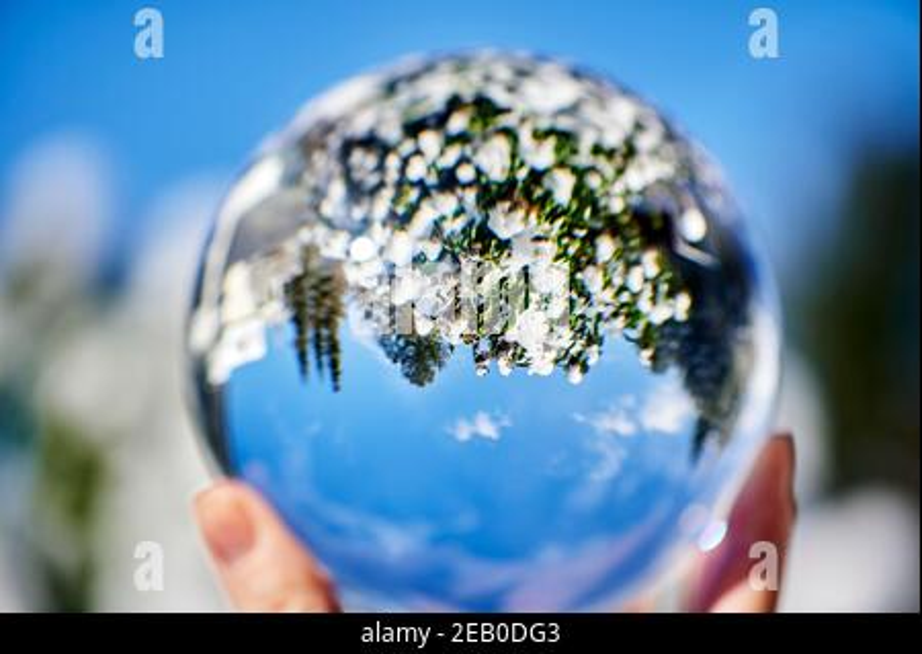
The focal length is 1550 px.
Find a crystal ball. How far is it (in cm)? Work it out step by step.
Location: (484, 337)
Opposite edges: (214, 226), (759, 447)
Size in the image = √((759 - 214)² + (447 - 226)²) = 588 px
Real size ≈ 7.9 cm
Depth = focal length · real size / size in the image = 1550 · 7.9 / 588 = 20.8 cm
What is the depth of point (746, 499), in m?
0.252
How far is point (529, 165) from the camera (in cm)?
20.9
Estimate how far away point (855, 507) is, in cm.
26.6
